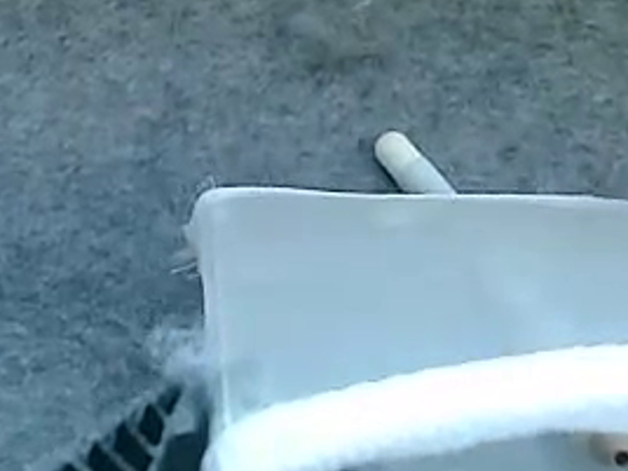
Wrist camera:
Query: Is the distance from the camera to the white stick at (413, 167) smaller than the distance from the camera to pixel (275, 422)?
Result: No.
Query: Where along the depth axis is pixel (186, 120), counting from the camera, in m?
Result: Looks like 0.344 meters.
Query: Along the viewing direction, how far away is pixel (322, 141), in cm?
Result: Roughly 34.1 centimeters.
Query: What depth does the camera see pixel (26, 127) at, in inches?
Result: 13.4 inches, roughly.
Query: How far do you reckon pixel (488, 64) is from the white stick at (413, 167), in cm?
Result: Close to 5.1 centimeters.
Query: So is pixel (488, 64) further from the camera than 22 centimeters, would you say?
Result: Yes.
